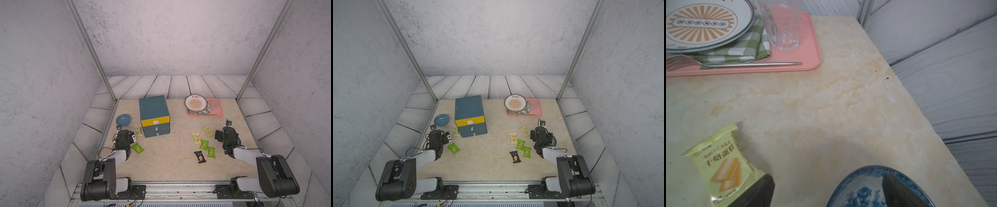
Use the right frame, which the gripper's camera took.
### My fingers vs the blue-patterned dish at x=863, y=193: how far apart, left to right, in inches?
From here, 1.4 in right.

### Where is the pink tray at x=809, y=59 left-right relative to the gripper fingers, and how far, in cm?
It comes to 4.9 cm left.

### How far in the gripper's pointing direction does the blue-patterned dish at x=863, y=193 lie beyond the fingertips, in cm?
2.0 cm or so.

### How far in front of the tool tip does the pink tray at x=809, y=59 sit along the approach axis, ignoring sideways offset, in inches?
Something like 7.8 in.

